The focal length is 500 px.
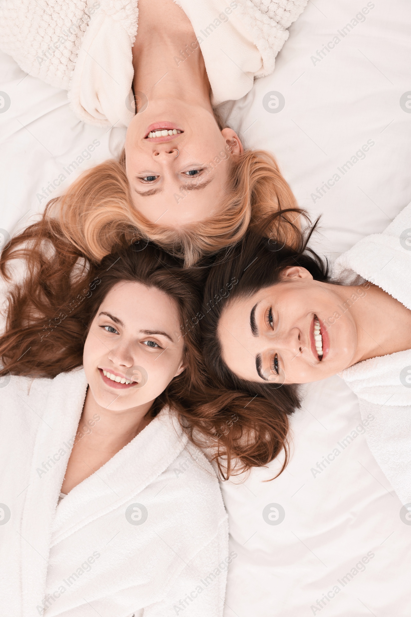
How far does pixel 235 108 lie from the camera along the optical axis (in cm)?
244

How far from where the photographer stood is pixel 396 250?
6.90 ft

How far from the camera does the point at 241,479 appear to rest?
7.68ft

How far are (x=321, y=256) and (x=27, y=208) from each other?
1436mm

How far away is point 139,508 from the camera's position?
2.21 meters

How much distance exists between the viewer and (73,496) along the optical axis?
215 cm

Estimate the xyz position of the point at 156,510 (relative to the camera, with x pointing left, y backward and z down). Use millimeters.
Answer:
(218, -2225, 898)

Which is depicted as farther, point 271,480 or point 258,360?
point 271,480

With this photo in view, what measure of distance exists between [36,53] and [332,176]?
4.81 ft

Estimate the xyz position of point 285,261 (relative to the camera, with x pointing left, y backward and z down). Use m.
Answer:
(-0.35, -2.19, -0.21)

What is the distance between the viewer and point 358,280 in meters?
2.22

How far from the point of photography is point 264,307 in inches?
76.0

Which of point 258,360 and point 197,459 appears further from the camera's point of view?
point 197,459

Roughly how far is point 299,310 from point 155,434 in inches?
37.6

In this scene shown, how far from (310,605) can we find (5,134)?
8.46 feet

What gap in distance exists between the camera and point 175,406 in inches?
96.1

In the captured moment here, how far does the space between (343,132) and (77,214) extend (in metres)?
1.31

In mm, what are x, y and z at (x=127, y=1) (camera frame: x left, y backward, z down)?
(342, -2193, -1347)

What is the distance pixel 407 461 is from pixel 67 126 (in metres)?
2.19

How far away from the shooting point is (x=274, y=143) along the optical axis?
236 centimetres
